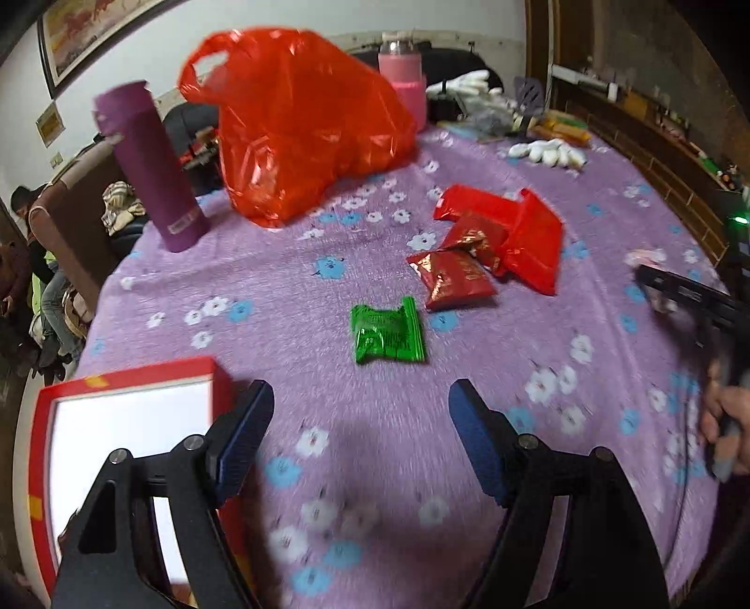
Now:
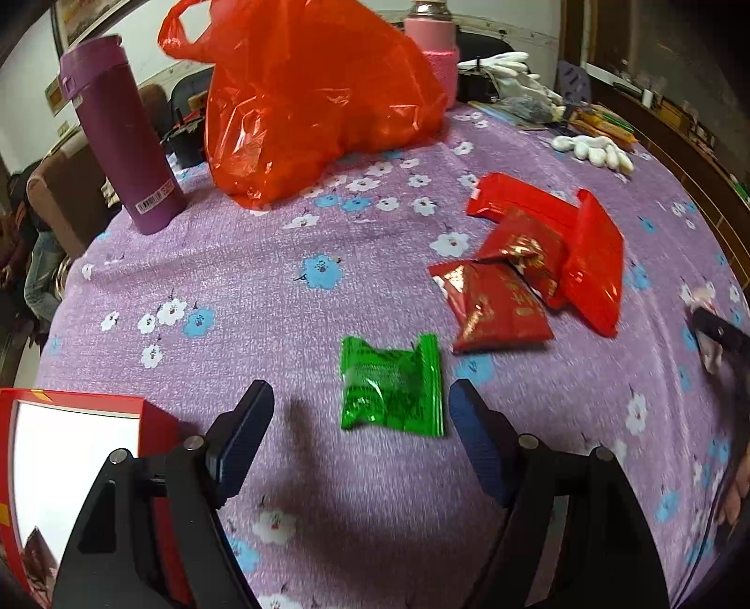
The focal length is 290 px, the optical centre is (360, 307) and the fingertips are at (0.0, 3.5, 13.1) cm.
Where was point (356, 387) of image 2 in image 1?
[363, 331]
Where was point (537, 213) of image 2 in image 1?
[486, 212]
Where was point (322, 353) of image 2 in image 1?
[337, 319]
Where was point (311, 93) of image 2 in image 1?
[310, 133]
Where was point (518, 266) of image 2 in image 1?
[471, 251]
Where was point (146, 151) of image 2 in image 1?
[175, 182]
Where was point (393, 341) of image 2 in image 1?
[385, 307]
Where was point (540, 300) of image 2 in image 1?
[489, 272]
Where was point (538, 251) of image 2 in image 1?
[483, 238]
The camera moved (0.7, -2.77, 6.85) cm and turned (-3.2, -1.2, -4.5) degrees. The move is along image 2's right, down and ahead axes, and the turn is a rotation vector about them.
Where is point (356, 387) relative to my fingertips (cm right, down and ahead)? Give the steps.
In image 1: (363, 331)
Lens distortion: small
Corrected for the turn = (363, 331) rotated by (3.2, 1.2, 4.5) degrees = (368, 315)
Parallax in y = 315 − 387 = -72 px
Pixels from centre = 315 − 307 = 8 px
Depth = (focal length × move down − pixels from centre × move ahead) / parallax = (290 × (-2.77) − 8 × 6.85) / (-72) = (-803.3 − 54.8) / (-72) = -858.1 / (-72) = 11.9 cm
Right of the camera = (x − centre x) × depth / focal length = (356 − 360) × 11.9 / 290 = -0.2 cm
Down from the camera = (y − centre y) × depth / focal length = (387 − 307) × 11.9 / 290 = 3.3 cm
From the fingertips = (right, down, depth) − fingertips = (-0.2, 3.3, 11.9) − (0.0, 3.5, 13.1) = (-0.2, -0.2, -1.2) cm
Between the fingers? yes
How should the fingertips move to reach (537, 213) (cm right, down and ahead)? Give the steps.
In image 1: (486, 212)
Lens distortion: too large to triangulate
Depth ≈ 17.3 cm
Right of the camera ≈ 12.8 cm
Down from the camera ≈ -6.8 cm
From the fingertips = (right, down, depth) − fingertips = (12.8, -6.8, 17.3) − (0.0, 3.5, 13.1) = (12.8, -10.3, 4.2) cm
Between the fingers? no
